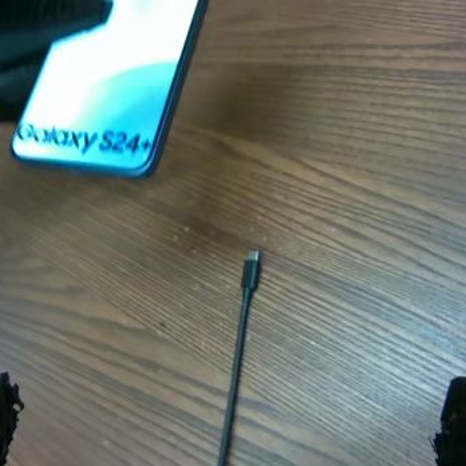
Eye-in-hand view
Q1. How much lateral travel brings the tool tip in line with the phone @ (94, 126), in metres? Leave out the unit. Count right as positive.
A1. -0.066

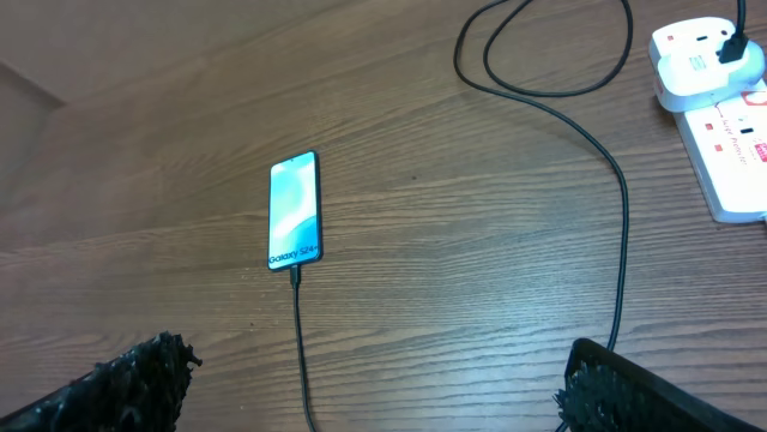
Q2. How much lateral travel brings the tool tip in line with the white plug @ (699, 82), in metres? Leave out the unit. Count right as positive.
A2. 0.265

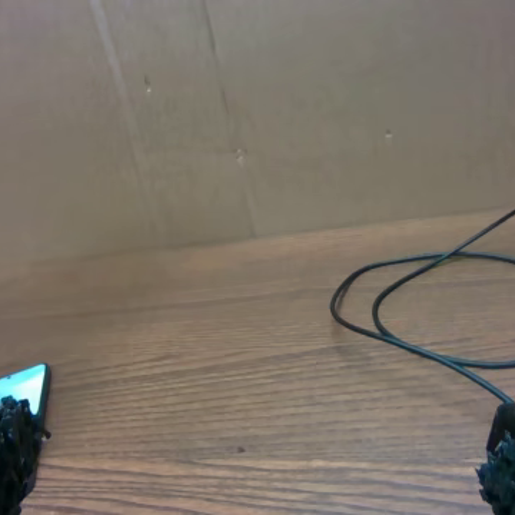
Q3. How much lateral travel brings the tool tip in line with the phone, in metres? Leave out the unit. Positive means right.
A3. -0.228

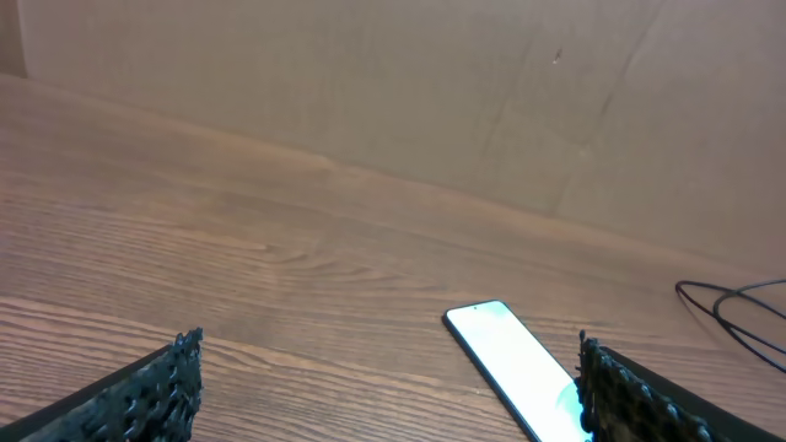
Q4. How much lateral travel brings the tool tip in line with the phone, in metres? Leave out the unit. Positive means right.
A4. 0.114

